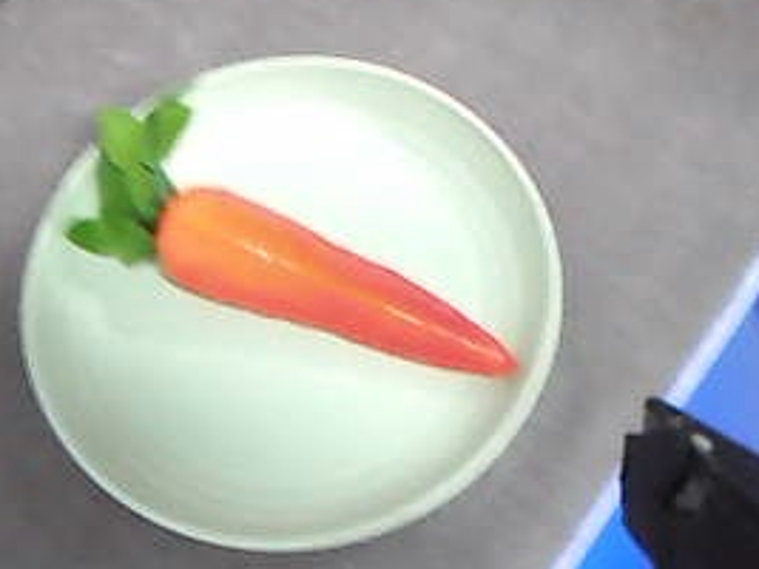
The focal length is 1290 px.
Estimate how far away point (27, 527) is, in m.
0.475
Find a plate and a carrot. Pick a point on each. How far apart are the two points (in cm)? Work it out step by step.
Plate: at (251, 433), depth ≈ 47.9 cm
Carrot: at (220, 243), depth ≈ 47.6 cm
Offset in the image plane ≈ 7.2 cm
Depth offset = 47.9 − 47.6 = 0.3 cm
Straight-line distance = √(offset in the image plane² + depth offset²) = √(7.2² + 0.3²) = 7.2 cm
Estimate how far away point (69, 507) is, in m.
0.477
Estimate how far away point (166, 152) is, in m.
0.501
